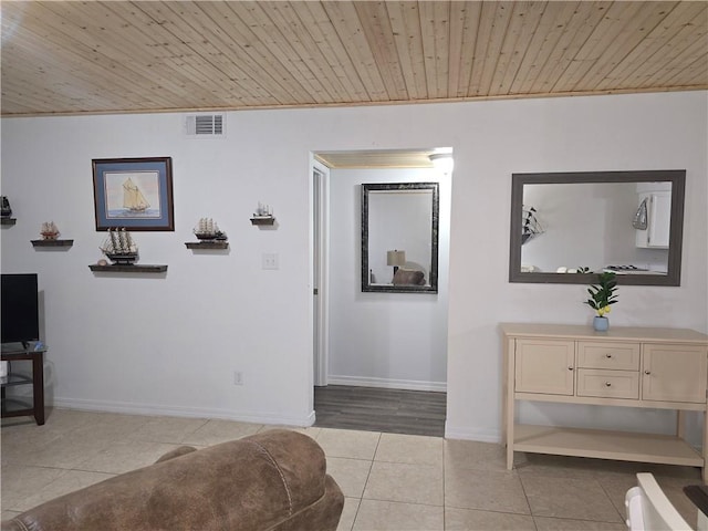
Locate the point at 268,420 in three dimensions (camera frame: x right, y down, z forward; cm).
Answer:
(-65, 118, 343)

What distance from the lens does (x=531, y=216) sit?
3.04 metres

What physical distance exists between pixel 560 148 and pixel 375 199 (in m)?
1.78

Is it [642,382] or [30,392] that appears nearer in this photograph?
[642,382]

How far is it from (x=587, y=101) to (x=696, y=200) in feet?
3.04

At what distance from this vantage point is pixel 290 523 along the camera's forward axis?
1027 mm

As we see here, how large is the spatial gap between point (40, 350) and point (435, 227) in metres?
3.34

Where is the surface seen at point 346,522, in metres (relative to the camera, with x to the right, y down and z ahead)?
(-0.04, 1.28, 2.24)

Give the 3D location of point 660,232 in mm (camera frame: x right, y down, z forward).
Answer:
(1970, -209, 2895)

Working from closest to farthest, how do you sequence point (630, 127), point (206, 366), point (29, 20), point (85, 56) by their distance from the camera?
point (29, 20) → point (85, 56) → point (630, 127) → point (206, 366)

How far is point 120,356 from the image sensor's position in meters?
3.62

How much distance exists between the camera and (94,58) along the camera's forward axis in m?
2.42

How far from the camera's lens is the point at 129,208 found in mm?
3514

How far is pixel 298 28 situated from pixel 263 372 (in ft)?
7.83

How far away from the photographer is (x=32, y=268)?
365 cm

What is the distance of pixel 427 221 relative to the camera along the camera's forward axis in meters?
4.23

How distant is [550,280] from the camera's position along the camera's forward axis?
303cm

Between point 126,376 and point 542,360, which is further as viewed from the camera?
point 126,376

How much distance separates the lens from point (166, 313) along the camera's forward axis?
3533 mm

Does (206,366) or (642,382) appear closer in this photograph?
(642,382)

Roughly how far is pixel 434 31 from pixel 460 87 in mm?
873

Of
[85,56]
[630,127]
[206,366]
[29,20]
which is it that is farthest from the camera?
[206,366]

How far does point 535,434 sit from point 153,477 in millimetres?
2615
